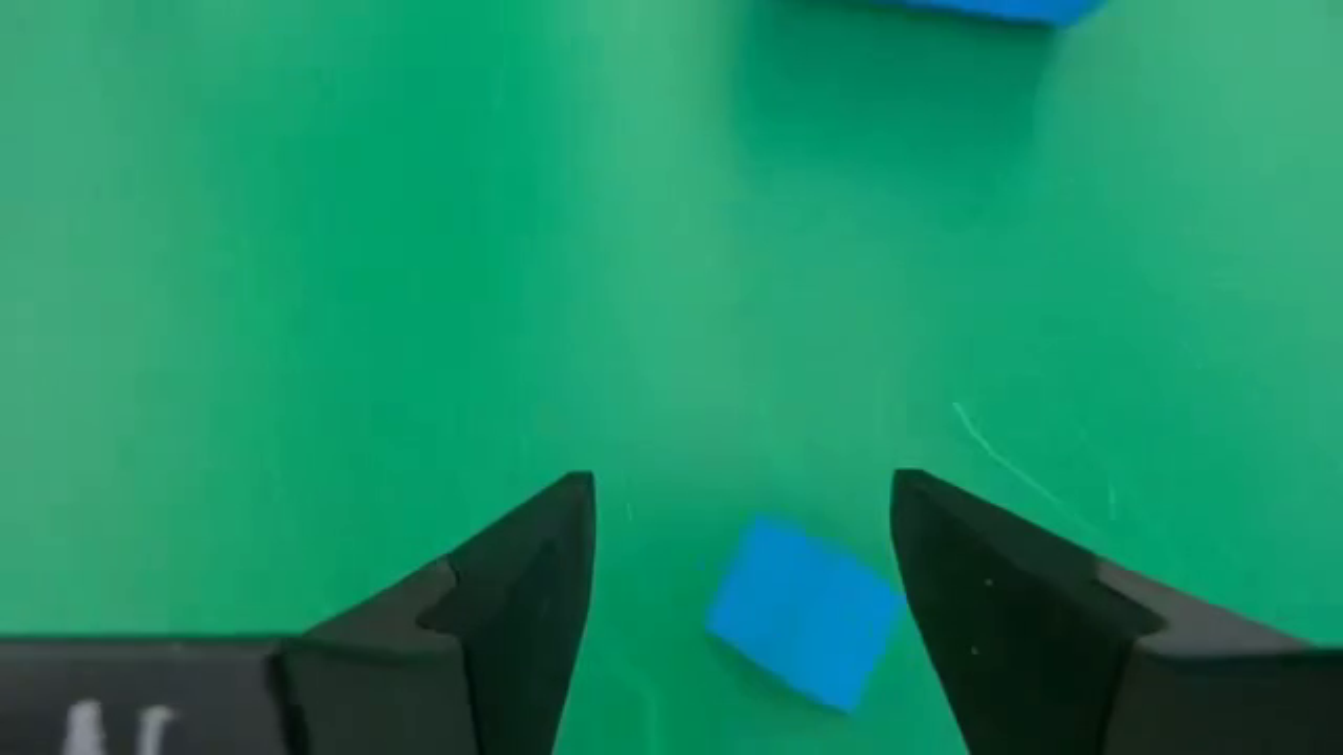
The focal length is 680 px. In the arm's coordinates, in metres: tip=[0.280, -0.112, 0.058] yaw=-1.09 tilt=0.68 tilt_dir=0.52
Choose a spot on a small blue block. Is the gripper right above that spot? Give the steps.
Small blue block: at (800, 615)
Spot straight below the gripper: (723, 534)
Error right in the picture ~ 0.018 m
Error up in the picture ~ -0.020 m
Picture right, in the arm's axes = (cos(yaw), sin(yaw)) = (cos(-1.09), sin(-1.09)) = (0.462, -0.887)
Picture up, in the arm's axes = (-sin(yaw), cos(yaw)) = (0.887, 0.462)
Move = error right * picture right + error up * picture up = 0.018 * (0.462, -0.887) + (-0.020) * (0.887, 0.462) = (-0.009, -0.025) m
Goal = tip + move = (0.280, -0.112) + (-0.009, -0.025) = (0.271, -0.137) m
Length of the move = sqrt((-0.009)**2 + (-0.025)**2) = 0.027 m
Lined up (within 0.02 m)? 0.027 >= 0.02, so no
